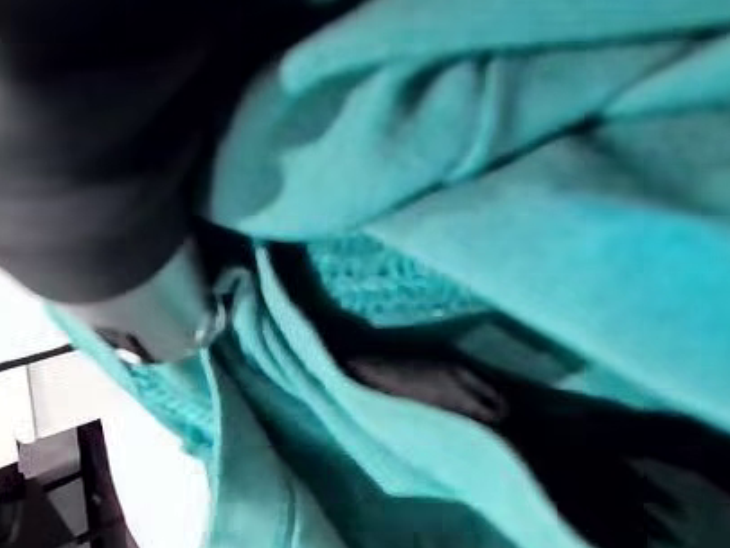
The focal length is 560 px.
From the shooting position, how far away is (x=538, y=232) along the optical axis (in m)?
0.06

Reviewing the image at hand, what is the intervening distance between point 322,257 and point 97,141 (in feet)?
0.11

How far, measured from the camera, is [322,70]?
0.216 feet

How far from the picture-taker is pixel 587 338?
0.210 ft

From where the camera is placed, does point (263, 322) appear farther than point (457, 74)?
Yes

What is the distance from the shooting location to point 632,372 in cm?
6.4

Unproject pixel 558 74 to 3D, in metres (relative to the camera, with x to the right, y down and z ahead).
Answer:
(0.022, -0.022, 0.064)

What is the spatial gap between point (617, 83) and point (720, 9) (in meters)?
0.01

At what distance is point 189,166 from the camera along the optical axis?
0.08m

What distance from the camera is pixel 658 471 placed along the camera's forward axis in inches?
2.78

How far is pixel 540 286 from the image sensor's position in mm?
64

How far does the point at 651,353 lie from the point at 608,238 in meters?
0.01

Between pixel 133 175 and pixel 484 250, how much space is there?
4.5cm

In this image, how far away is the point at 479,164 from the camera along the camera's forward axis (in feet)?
0.22

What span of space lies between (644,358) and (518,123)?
29 mm

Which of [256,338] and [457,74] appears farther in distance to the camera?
[256,338]

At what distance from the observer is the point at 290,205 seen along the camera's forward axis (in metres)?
0.07

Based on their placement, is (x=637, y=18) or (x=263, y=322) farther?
(x=263, y=322)

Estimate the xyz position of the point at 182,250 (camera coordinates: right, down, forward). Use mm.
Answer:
(-28, -4, 85)

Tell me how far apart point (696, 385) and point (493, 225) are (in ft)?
0.09

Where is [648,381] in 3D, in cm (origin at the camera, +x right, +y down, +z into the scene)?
(3.2, 1.2, 6.4)
